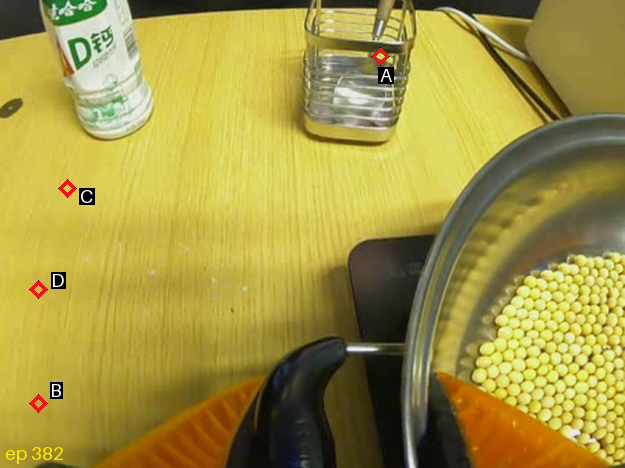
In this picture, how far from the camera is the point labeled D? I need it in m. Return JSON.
{"result_m": 0.264}
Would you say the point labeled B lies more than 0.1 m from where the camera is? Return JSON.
{"result": true}
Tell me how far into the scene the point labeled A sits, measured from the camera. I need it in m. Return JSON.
{"result_m": 0.283}
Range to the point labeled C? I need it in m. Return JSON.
{"result_m": 0.312}
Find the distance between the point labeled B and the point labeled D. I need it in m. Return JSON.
{"result_m": 0.089}
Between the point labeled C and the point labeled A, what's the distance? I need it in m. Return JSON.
{"result_m": 0.262}
